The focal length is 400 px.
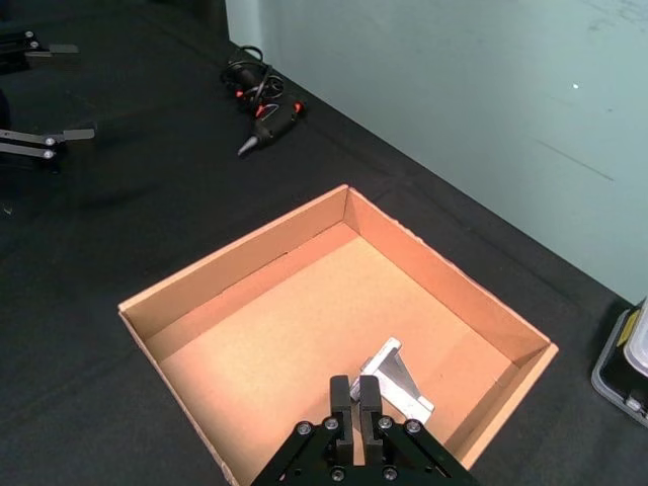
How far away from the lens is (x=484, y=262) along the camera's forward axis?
356 millimetres

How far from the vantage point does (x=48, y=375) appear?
9.88 inches

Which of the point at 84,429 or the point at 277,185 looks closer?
the point at 84,429

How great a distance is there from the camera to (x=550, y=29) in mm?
524

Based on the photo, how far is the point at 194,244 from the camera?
336 millimetres

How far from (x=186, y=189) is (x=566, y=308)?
0.353 metres

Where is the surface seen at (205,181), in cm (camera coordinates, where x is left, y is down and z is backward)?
(11.6, -6.1, -39.0)

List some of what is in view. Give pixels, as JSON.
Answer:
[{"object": "angle iron", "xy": [398, 381]}]

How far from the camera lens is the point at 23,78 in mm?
477

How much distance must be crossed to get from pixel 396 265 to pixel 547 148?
41.1 cm

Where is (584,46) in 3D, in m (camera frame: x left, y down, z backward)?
(-0.334, -0.253, -0.505)

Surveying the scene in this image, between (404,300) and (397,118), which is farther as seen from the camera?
(397,118)

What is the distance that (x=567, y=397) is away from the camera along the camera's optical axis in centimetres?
27.8

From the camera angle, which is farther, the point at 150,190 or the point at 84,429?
the point at 150,190

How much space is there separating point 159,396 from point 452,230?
0.282 metres

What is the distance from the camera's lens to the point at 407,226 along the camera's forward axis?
377 mm

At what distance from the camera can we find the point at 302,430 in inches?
5.06

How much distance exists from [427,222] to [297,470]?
302 mm
